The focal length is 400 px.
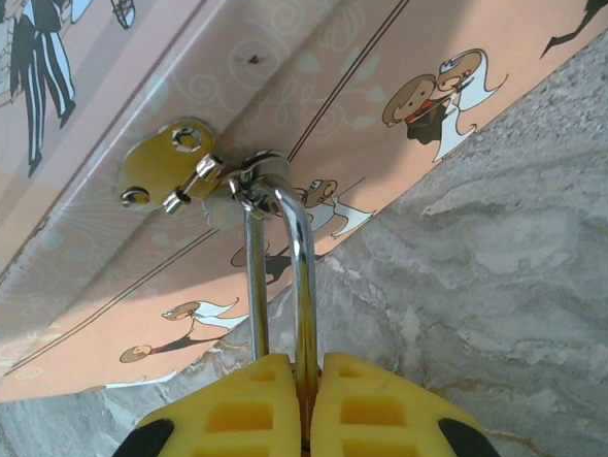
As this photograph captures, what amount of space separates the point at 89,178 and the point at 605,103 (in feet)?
0.381

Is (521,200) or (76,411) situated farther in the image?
(76,411)

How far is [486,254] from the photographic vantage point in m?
0.107

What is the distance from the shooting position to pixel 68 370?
125mm

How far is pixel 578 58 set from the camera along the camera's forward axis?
10.3 centimetres

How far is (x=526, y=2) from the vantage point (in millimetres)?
79

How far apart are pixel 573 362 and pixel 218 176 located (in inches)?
3.51

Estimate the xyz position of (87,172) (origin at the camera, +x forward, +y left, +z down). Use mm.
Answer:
(66, 36, -9)

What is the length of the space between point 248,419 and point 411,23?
0.076 m

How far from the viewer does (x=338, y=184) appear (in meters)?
0.104

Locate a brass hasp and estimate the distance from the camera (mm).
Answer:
(166,166), 69 mm

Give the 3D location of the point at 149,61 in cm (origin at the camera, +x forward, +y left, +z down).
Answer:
(6.0, 2.3, -2.5)

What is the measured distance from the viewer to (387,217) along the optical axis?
0.127 metres

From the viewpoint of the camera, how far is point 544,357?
9.6 centimetres

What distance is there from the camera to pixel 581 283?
0.094 metres

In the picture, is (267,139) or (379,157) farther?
(379,157)

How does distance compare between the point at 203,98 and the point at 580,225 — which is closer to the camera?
the point at 203,98

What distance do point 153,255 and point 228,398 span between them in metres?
0.038
